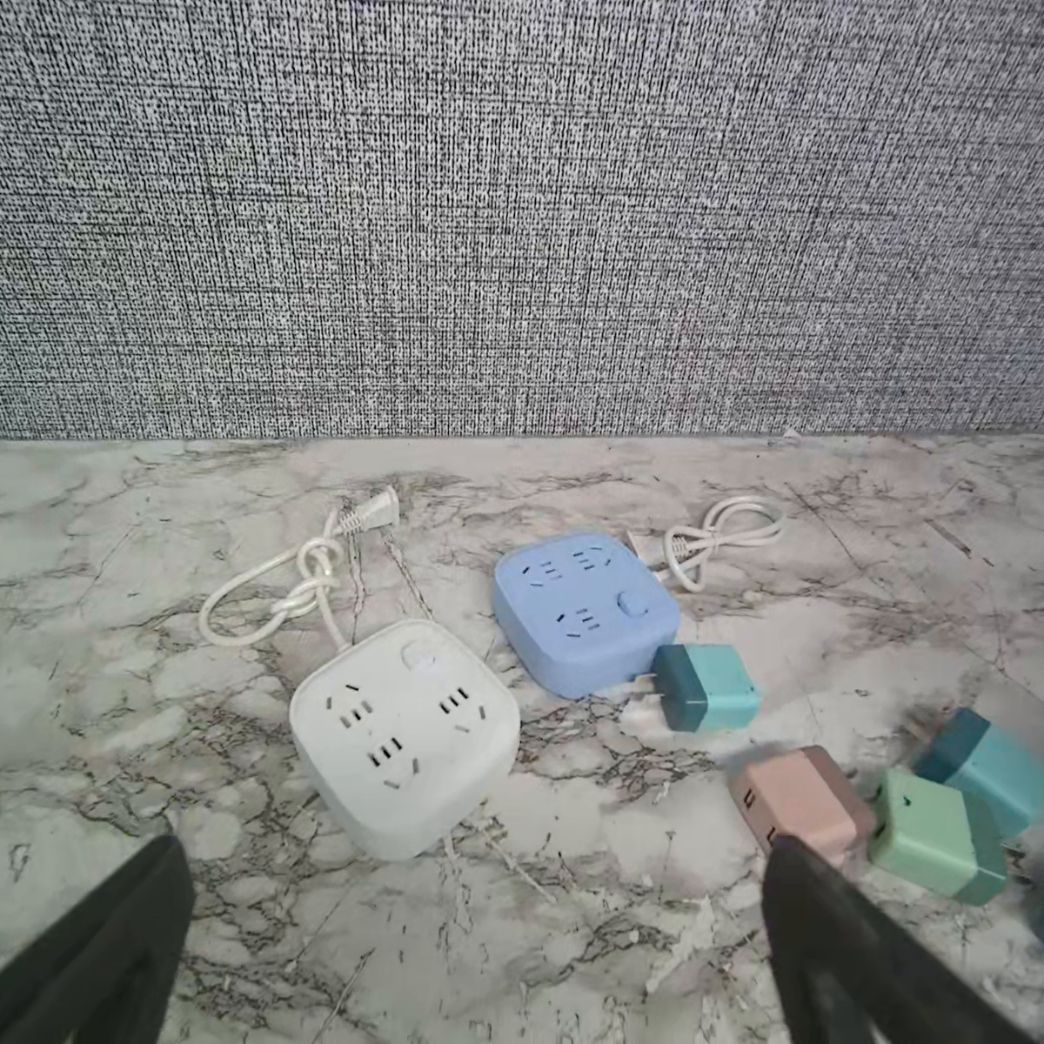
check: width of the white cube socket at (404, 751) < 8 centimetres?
no
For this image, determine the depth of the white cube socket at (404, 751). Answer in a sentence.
It's roughly 27.6 centimetres from the lens.
